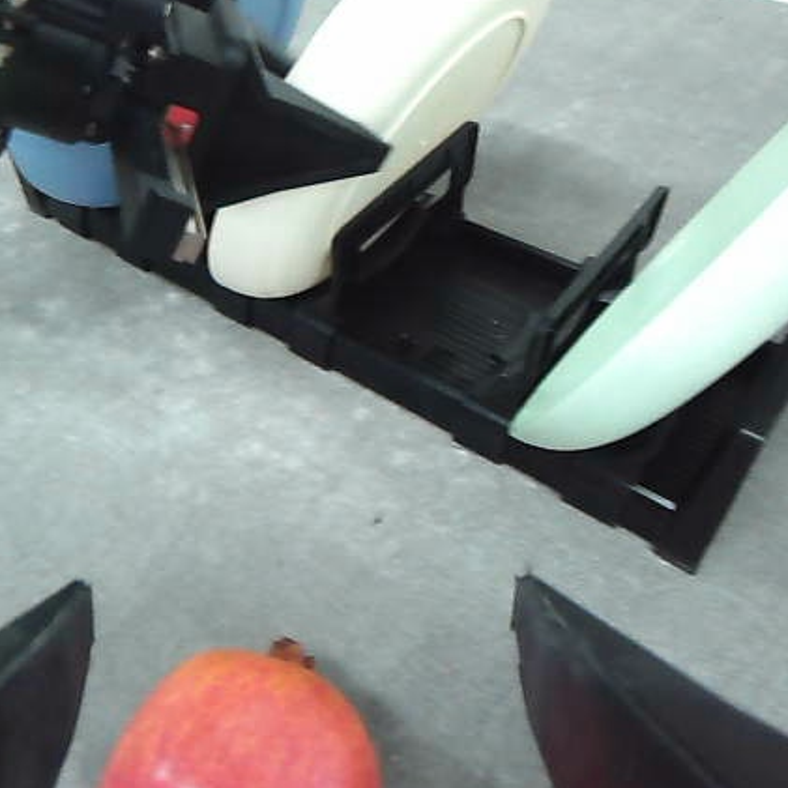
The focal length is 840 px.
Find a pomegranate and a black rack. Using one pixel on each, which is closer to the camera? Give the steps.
Pomegranate: at (244, 757), depth: about 21.4 cm
Black rack: at (444, 313), depth: about 40.8 cm
Compare the depths: 21.4 < 40.8
Closer: pomegranate
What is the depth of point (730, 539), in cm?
32.5
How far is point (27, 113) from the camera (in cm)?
26.7
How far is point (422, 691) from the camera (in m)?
0.294
